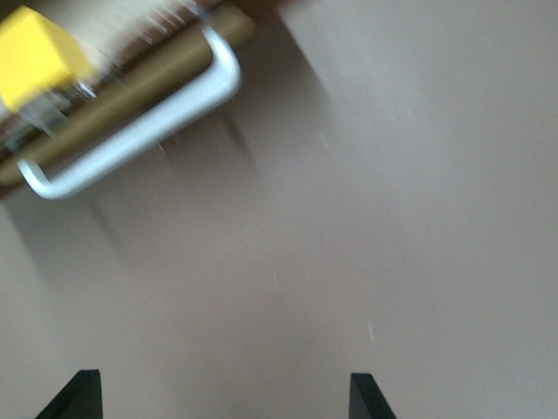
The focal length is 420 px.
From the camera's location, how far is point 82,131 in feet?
0.99

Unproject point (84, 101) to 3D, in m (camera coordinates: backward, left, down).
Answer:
(-0.285, 0.133, -0.074)

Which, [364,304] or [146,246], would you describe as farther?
[146,246]

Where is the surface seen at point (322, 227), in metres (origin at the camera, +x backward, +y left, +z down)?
(-0.413, -0.041, 0.017)

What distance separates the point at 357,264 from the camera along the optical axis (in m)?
0.41

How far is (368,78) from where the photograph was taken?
40.9 cm

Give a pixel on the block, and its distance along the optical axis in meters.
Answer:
(32, 56), 0.271 meters

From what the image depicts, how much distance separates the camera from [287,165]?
0.42m

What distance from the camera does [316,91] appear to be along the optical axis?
41.4 centimetres

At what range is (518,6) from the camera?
0.39 m

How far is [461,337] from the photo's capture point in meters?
0.40

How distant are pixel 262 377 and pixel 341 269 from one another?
13.6 centimetres

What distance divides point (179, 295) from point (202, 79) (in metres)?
0.23

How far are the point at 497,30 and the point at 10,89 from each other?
40.1 cm

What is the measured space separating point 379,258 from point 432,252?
0.05 m

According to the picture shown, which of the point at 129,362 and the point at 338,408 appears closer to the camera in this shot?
the point at 338,408

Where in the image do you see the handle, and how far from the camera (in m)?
(135,129), 0.309 m

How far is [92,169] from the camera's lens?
1.036ft
